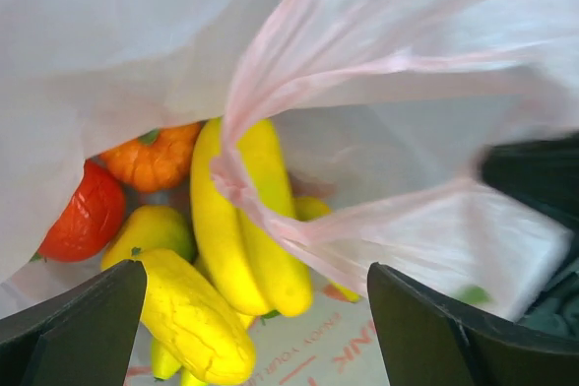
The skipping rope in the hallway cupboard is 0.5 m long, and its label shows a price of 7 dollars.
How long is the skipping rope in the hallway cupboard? The skipping rope is 0.5 m long.
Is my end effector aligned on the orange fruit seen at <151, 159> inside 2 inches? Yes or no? No.
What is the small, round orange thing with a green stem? It looks like a miniature pumpkin, probably a toy one.
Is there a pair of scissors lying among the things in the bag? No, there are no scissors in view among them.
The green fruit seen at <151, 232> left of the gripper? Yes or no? Yes.
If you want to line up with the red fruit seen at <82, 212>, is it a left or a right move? left
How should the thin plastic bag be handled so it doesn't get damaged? Grip it gently and avoid pulling hard, since thin plastic can tear.
